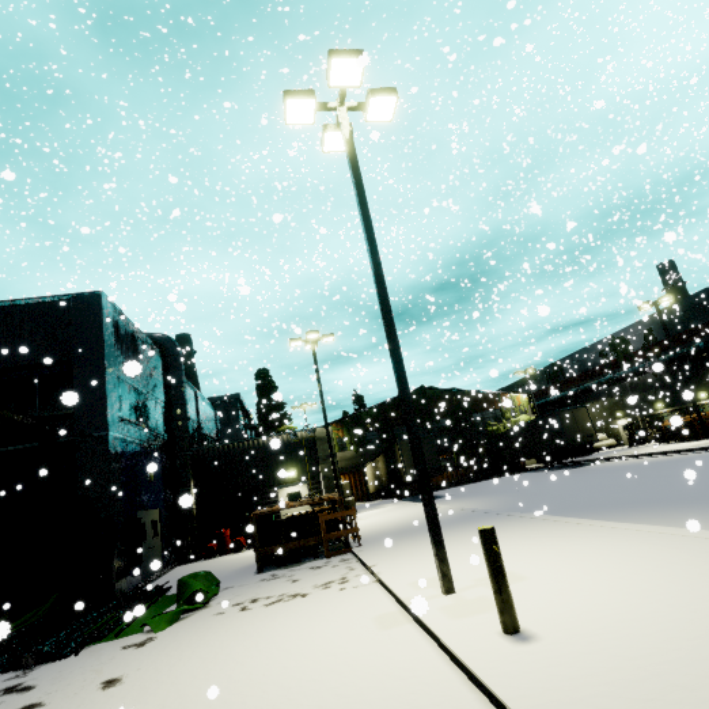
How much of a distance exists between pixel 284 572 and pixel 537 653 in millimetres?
9663

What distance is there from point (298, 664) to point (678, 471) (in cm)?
1848

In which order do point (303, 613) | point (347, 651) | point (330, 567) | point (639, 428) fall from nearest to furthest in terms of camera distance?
point (347, 651), point (303, 613), point (330, 567), point (639, 428)

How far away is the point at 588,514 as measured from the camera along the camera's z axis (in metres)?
12.5

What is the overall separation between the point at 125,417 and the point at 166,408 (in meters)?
5.87

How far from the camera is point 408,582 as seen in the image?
809 centimetres

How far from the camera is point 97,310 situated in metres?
15.3

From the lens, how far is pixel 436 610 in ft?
20.3

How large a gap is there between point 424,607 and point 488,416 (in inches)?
1807

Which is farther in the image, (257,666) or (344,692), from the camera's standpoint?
(257,666)

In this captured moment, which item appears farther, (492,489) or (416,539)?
(492,489)

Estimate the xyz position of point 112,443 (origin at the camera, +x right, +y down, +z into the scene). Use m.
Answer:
(-7.94, 2.95, 14.36)

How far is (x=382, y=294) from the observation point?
8.23m

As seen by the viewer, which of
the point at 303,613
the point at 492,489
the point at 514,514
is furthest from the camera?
the point at 492,489

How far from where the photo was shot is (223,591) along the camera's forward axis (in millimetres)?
11583

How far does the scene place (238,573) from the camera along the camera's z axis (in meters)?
14.0

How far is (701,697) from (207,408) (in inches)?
1377

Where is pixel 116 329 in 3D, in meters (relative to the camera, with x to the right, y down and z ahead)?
(-9.21, -0.93, 17.05)

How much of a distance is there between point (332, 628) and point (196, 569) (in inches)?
485

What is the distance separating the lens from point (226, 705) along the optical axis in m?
4.95

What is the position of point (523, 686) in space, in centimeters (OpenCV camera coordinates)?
(150, 295, 376)

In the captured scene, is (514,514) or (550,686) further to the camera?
(514,514)

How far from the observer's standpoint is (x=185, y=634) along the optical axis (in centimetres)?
821
